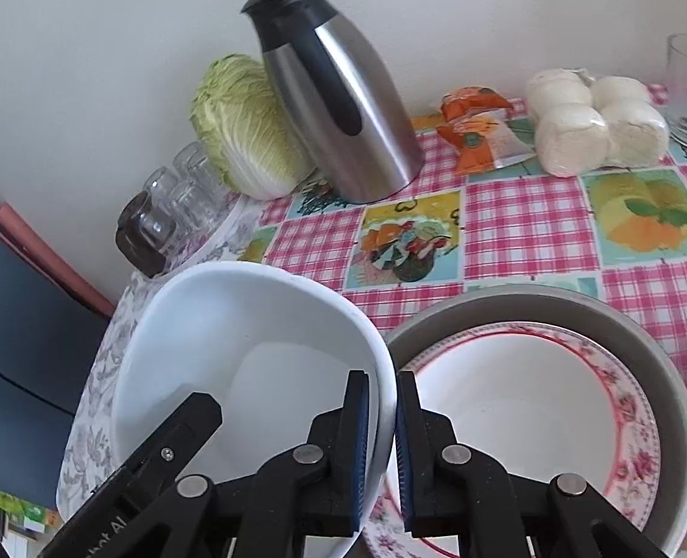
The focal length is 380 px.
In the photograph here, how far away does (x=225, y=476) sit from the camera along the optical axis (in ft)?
0.512

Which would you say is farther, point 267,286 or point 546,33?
point 546,33

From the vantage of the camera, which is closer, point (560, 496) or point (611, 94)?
point (560, 496)

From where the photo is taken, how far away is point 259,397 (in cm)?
17.3

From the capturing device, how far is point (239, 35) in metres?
0.473

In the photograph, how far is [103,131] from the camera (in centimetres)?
67.4

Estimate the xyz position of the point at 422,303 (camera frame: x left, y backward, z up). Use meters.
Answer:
(-0.070, -0.328, -0.022)

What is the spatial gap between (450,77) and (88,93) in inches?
28.40

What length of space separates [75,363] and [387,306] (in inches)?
54.22

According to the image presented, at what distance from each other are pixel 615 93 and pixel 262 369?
396 millimetres

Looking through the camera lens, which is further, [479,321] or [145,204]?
[145,204]

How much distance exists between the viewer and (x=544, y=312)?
21.5 cm

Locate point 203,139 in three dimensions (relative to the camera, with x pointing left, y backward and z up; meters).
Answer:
(0.182, -0.435, 0.178)

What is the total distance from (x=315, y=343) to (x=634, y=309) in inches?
9.78

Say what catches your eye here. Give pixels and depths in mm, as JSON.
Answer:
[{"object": "red-rimmed bowl", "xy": [521, 413], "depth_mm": 201}, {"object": "metal tray", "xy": [667, 371], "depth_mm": 147}, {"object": "floral plate", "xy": [637, 420], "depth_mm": 149}]

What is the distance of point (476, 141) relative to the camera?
1.176ft

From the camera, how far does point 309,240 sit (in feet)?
1.488

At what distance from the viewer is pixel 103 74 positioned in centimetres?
54.9
